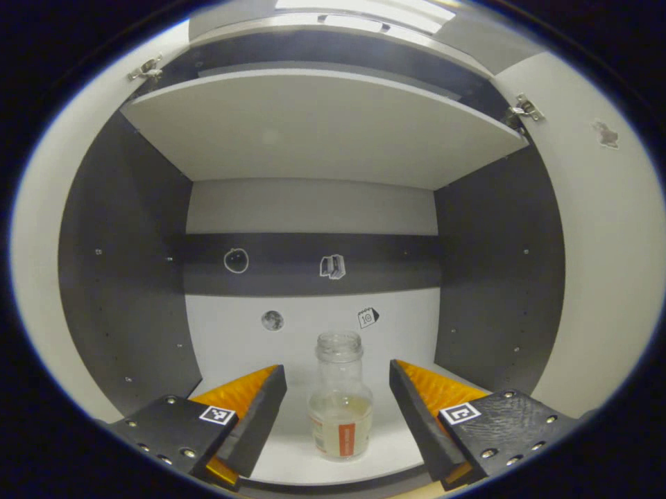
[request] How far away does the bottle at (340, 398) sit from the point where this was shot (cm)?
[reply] 15.0cm.
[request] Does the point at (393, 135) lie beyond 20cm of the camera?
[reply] Yes.
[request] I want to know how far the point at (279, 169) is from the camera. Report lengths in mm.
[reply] 350mm.
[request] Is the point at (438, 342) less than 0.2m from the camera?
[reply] No.
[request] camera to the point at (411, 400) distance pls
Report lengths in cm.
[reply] 9.1cm.
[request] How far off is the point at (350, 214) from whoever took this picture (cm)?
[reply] 40.8cm.
